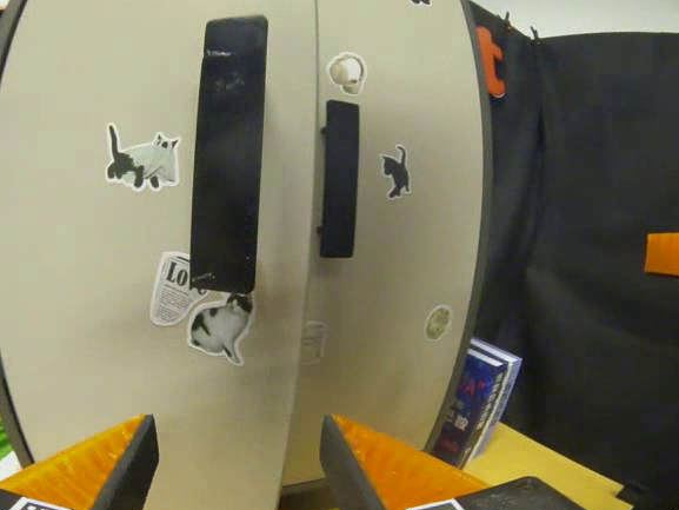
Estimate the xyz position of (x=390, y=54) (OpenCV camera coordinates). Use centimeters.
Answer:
(5.8, -20.3, 29.8)

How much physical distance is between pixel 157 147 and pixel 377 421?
36.5cm

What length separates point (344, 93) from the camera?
0.928 feet

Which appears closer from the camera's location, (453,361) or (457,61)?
(457,61)

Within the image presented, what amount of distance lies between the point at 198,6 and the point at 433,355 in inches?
16.14

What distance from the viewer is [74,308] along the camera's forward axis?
198 mm

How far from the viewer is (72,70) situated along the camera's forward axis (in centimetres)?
17.3

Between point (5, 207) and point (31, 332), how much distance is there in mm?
104

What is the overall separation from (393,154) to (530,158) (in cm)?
77.2

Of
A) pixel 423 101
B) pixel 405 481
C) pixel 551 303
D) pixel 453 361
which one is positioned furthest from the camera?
pixel 551 303

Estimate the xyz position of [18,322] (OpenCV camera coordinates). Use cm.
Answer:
(-22.2, 5.6, 19.0)

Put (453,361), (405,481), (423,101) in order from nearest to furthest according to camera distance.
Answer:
(405,481), (423,101), (453,361)

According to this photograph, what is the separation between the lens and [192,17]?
0.185m

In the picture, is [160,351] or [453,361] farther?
[453,361]

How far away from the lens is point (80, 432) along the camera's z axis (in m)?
0.213

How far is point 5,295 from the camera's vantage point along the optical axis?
0.606ft

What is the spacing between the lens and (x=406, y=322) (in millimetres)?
356

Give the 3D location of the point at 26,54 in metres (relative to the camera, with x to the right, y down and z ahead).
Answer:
(-0.205, -0.167, 0.159)

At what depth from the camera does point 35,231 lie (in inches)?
7.30

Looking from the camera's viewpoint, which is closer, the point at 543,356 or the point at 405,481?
the point at 405,481

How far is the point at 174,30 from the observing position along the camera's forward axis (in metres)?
0.185

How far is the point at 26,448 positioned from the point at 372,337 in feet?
1.143

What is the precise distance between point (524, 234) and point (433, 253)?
0.715 metres
